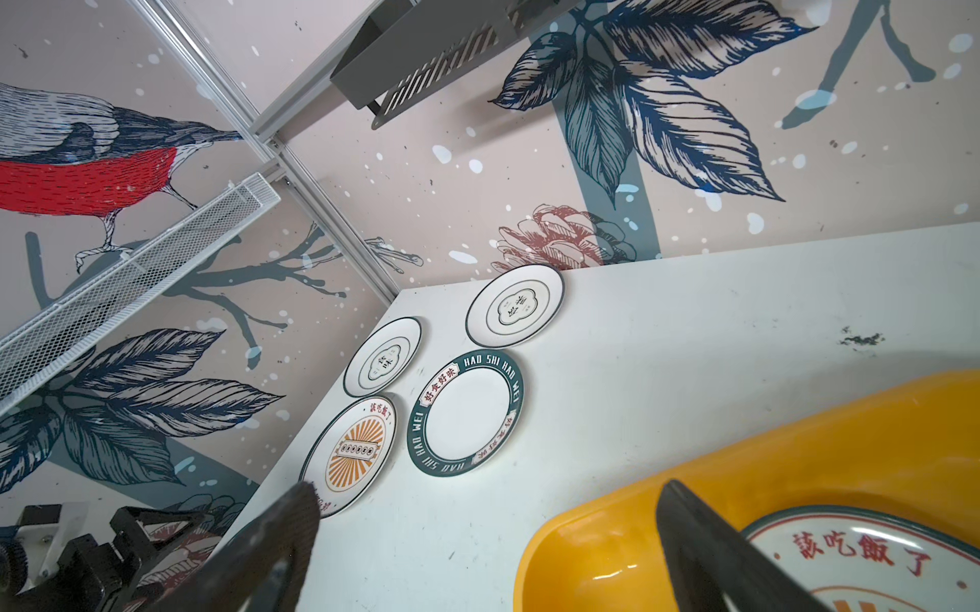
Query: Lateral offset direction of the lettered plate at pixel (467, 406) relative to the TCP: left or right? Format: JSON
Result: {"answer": "left"}
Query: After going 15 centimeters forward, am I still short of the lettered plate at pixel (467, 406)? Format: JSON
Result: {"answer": true}
